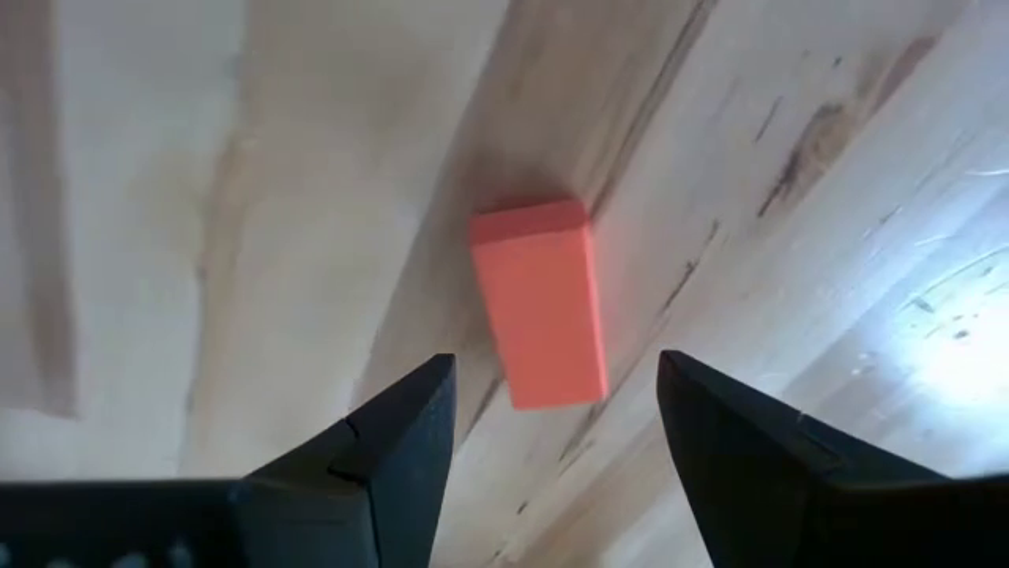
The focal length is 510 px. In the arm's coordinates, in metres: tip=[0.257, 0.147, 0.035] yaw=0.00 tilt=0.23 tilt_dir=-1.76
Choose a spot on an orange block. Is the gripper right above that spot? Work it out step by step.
Orange block: pixel (530, 243)
Going straight down, the gripper lands at: (560, 297)
Gap right in the picture ≈ -0.008 m
Gap up in the picture ≈ 0.016 m
Picture right, in the arm's axes = (cos(yaw), sin(yaw)) = (cos(0.00), sin(0.00)) = (1.000, 0.000)
Picture up, in the arm's axes = (-sin(yaw), cos(yaw)) = (0.000, 1.000)
Move = gap right · picture right + gap up · picture up = -0.008 · (1.000, 0.000) + 0.016 · (0.000, 1.000) = (-0.008, 0.016) m
Target = tip + move = (0.257, 0.147) + (-0.008, 0.016) = (0.249, 0.163) m
Length of the move = √((-0.008)² + 0.016²) = 0.018 m
Lined up (within 0.02 m)? 0.018 < 0.02, so yes
